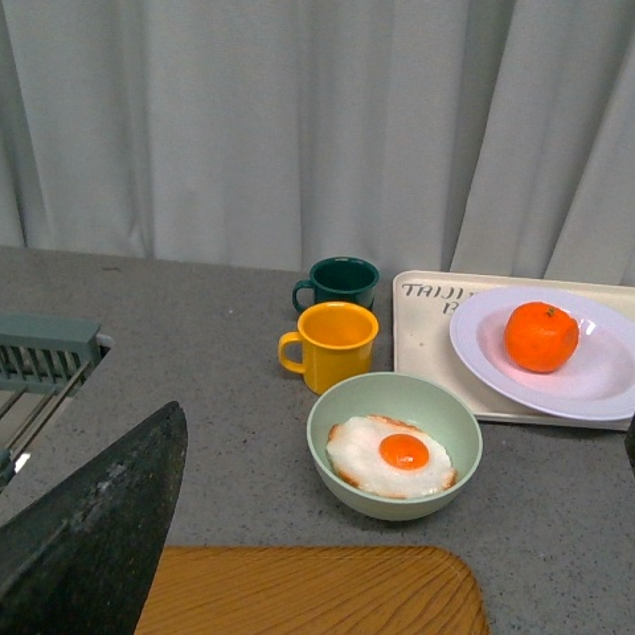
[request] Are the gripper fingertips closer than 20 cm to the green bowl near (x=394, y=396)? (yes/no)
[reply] No
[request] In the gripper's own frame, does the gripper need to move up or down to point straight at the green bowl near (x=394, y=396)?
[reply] Down
